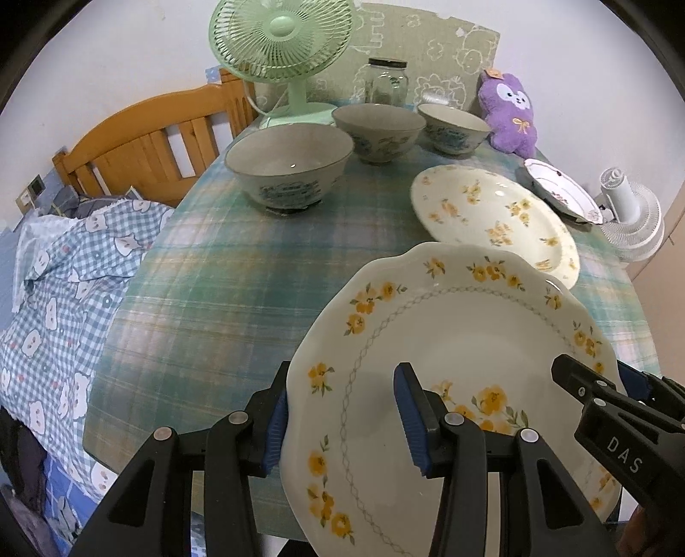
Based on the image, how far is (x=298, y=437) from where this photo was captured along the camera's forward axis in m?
0.087

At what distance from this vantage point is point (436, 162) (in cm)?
34.8

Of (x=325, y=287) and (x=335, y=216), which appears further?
(x=335, y=216)

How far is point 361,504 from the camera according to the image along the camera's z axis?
8.8 centimetres

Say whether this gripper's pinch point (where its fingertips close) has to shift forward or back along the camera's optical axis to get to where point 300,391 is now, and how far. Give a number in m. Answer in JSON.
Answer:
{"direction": "back", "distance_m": 0.033}

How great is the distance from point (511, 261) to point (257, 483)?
22.4cm

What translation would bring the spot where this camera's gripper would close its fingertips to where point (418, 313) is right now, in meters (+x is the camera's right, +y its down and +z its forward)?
(0.042, -0.026, 0.015)

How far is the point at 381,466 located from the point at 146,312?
0.773 feet

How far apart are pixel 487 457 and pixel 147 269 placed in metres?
0.317

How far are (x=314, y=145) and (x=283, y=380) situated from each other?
0.851ft

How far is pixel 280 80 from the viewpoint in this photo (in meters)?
0.304

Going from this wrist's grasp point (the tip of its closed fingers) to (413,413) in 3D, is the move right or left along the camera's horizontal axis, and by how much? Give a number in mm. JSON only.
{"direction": "right", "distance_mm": 24}

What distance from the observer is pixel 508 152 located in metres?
0.409

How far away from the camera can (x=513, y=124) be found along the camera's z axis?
14.38 inches

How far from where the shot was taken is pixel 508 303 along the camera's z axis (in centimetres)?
15.3

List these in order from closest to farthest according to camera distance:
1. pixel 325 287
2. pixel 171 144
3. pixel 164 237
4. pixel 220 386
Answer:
pixel 220 386, pixel 325 287, pixel 164 237, pixel 171 144

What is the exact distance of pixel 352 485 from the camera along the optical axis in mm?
92

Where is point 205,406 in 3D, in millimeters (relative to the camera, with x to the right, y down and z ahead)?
(-101, 78, 159)

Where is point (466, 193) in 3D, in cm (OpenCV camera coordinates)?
(14.8, -12.8, 28.0)

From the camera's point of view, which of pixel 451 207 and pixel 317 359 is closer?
pixel 317 359

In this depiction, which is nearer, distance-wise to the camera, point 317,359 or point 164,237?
point 317,359

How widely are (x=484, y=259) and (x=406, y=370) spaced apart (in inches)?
3.91

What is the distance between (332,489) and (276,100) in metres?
0.712

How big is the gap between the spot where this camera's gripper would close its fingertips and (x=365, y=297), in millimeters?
37

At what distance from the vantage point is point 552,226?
23.4 centimetres

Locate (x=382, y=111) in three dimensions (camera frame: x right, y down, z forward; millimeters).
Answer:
(55, -280, 320)

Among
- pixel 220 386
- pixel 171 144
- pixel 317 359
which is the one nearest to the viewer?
pixel 317 359
